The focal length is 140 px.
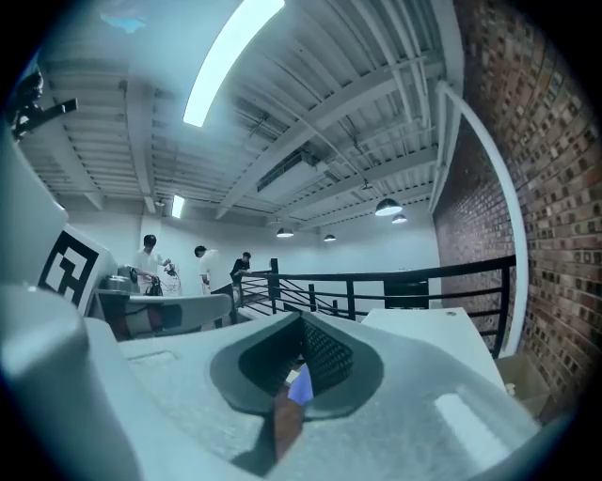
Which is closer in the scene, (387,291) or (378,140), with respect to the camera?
(378,140)

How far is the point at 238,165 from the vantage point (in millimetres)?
2415

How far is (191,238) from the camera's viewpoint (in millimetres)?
3687

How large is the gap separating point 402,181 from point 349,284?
3758 millimetres

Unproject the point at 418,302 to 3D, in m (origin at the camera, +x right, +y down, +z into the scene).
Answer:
(3.924, 1.932, 3.838)

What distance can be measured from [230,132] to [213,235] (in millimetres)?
3350

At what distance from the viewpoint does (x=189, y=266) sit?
3571 mm

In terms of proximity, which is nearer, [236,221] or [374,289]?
[236,221]

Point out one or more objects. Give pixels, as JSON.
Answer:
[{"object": "purple page", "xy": [301, 386]}]

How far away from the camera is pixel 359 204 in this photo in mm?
4881

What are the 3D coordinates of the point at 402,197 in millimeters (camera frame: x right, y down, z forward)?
(3229, -1532, 3914)

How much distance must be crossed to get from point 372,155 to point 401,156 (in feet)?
2.090

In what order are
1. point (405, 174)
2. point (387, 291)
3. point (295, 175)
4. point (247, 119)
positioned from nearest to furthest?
point (247, 119), point (295, 175), point (405, 174), point (387, 291)

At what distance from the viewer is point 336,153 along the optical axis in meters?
2.054

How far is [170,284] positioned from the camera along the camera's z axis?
122.70 inches

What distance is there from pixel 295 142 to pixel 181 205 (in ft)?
8.091

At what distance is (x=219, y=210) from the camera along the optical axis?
394.2cm

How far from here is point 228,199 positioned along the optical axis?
336.5 centimetres
